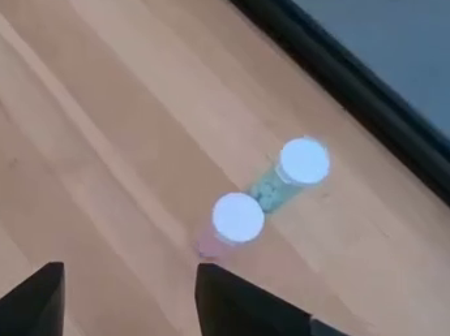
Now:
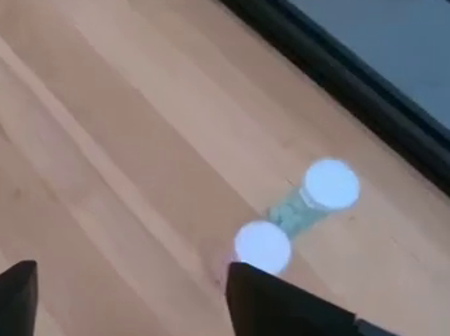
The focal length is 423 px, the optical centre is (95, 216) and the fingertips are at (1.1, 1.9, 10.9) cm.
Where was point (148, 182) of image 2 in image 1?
[137, 157]
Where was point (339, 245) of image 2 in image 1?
[313, 220]
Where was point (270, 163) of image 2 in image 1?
[252, 142]
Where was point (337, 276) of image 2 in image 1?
[309, 250]
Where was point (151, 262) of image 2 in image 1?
[138, 231]
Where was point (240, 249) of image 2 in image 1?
[217, 221]
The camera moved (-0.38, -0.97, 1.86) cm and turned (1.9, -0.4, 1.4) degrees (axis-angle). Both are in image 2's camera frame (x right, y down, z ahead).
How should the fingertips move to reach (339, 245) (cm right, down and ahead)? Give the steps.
In image 1: (313, 220)
Lens distortion: small
Corrected for the turn = (313, 220) rotated by (-1.9, 0.4, -1.4) degrees = (317, 229)
Shift in x = 317 - 339 = -22 px
Pixels from centre = 317 - 95 = 222 px
Depth = (focal length · move right - pixels from centre · move ahead) / shift = (423 · (-0.38) - 222 · 1.86) / (-22) = (-160.74 - 412.92) / (-22) = -573.66 / (-22) = 26.1 cm
Right of the camera = (x - centre x) · depth / focal length = (339 - 95) · 26.1 / 423 = 15.1 cm
Down from the camera = (y - centre y) · depth / focal length = (245 - 216) · 26.1 / 423 = 1.8 cm
From the fingertips = (right, down, depth) - fingertips = (15.1, 1.8, 26.1) - (1.1, 1.9, 10.9) = (14.0, -0.1, 15.2) cm
Would the fingertips close on that exact spot? no
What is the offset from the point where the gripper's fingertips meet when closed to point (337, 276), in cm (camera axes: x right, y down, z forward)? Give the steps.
In image 1: (309, 250)
Lens distortion: small
Corrected for the turn = (309, 250) rotated by (-1.9, 0.4, -1.4) degrees = (314, 259)
Shift in x = 314 - 337 = -23 px
Pixels from centre = 314 - 95 = 219 px
Depth = (focal length · move right - pixels from centre · move ahead) / shift = (423 · (-0.38) - 219 · 1.86) / (-23) = (-160.74 - 407.34) / (-23) = -568.08 / (-23) = 24.7 cm
Right of the camera ≈ 14.3 cm
Down from the camera ≈ 3.6 cm
From the fingertips = (right, down, depth) - fingertips = (14.3, 3.6, 24.7) - (1.1, 1.9, 10.9) = (13.2, 1.7, 13.8) cm
Would the fingertips close on that exact spot? no
